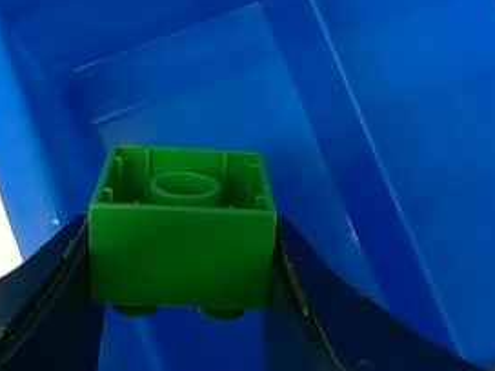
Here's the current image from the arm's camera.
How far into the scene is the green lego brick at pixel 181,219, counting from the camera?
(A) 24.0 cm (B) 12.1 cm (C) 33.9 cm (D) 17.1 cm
(B) 12.1 cm
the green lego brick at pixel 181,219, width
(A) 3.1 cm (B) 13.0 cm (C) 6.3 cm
(A) 3.1 cm
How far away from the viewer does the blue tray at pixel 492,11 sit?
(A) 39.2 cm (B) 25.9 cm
(B) 25.9 cm
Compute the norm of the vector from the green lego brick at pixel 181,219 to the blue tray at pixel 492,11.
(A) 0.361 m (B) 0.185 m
(B) 0.185 m
